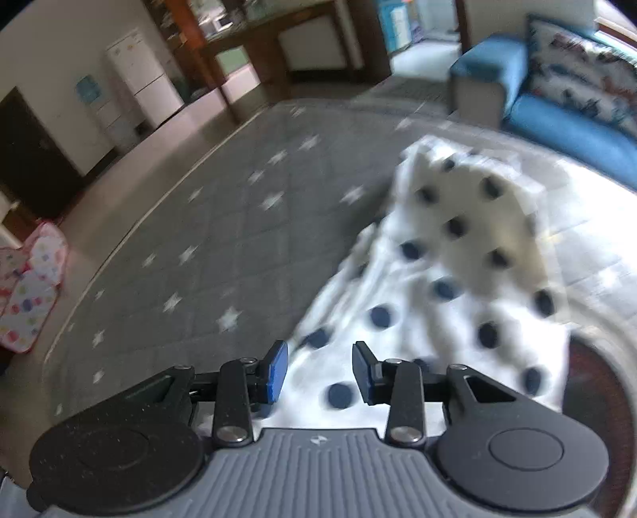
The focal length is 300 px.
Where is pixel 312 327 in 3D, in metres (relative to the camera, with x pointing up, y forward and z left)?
(-0.042, 0.245, 0.006)

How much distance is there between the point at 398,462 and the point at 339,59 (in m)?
2.539

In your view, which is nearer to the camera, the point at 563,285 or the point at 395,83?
the point at 563,285

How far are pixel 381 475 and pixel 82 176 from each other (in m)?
4.633

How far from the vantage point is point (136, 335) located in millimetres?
303

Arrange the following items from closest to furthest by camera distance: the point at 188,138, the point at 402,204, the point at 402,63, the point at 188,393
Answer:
1. the point at 188,393
2. the point at 402,204
3. the point at 402,63
4. the point at 188,138

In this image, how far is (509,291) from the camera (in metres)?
0.208

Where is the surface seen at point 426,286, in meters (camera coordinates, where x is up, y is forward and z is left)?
(-0.007, 0.235, -0.089)

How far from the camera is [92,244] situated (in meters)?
2.122

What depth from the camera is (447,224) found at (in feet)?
0.804

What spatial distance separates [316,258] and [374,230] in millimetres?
62

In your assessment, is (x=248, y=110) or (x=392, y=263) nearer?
(x=392, y=263)

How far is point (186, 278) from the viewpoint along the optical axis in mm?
325

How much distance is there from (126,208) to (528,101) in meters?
2.942

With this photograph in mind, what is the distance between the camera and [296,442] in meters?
0.055

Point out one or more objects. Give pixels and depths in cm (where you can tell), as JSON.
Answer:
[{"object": "garment", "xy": [450, 271], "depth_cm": 23.5}, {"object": "patterned basket", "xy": [28, 295]}]

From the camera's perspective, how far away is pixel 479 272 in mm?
225

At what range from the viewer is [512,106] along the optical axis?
2.536 ft
